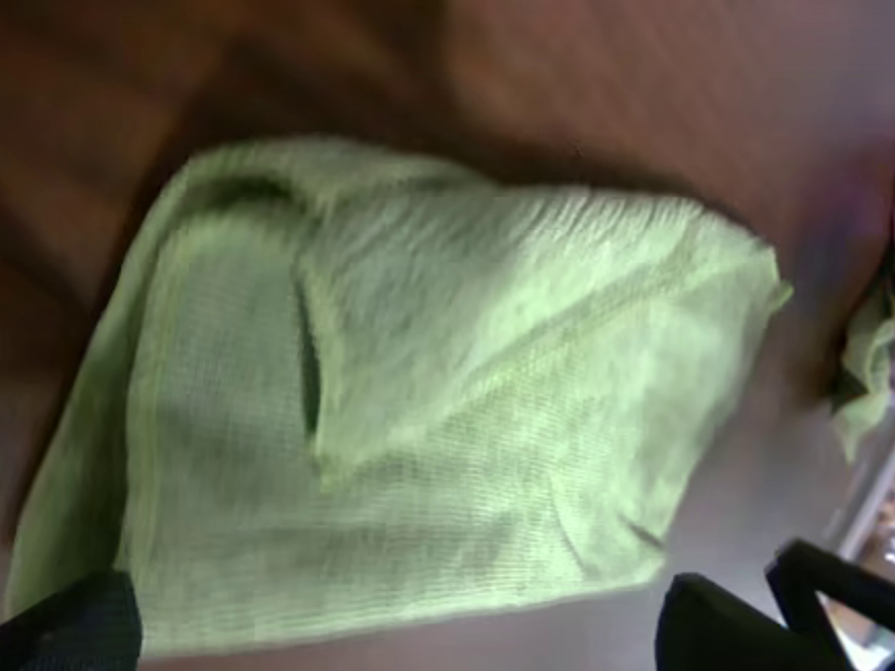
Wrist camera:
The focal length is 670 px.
To line the hand up with the cloth at x=415, y=368, how far left or right, and how far up or down? I need it in mm.
You'd go 6 mm to the right and 16 mm up.
how far do the fingers have to go forward to get to the cloth at x=415, y=368
I need it in mm.
That'd be 45 mm.
